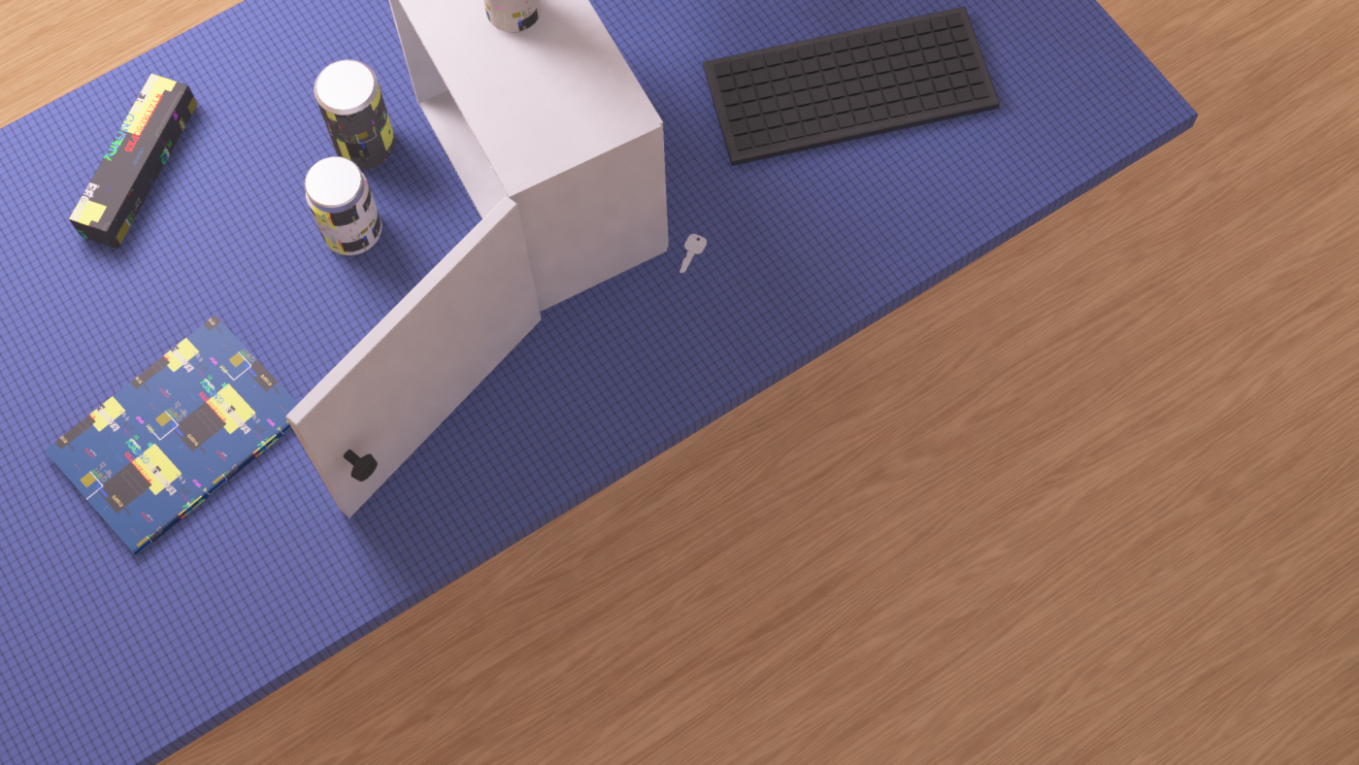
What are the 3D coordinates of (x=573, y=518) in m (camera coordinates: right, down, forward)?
(-0.148, 0.190, 2.508)

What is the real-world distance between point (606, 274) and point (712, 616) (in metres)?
0.723

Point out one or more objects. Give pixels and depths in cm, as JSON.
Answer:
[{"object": "box", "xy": [133, 161], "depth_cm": 191.6}, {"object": "book", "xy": [175, 434], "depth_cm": 182.3}]

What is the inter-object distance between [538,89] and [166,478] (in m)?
0.544

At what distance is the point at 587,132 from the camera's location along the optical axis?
1.674 m

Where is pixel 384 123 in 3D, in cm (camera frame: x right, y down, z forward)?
(-31.1, -27.3, 190.3)

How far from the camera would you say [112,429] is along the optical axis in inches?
71.89

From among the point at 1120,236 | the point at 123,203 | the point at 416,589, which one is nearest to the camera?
the point at 416,589

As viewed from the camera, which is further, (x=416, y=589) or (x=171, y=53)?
(x=171, y=53)

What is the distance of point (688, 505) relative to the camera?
2514mm

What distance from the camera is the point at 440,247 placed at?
1.915 m

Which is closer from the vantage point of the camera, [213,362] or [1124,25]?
[213,362]

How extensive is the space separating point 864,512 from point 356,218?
95.1 centimetres

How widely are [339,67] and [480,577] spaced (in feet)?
2.820

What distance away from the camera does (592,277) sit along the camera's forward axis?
187.5cm

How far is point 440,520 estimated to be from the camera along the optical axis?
5.889 feet

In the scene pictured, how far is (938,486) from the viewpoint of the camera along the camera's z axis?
8.263ft

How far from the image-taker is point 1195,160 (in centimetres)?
271.5
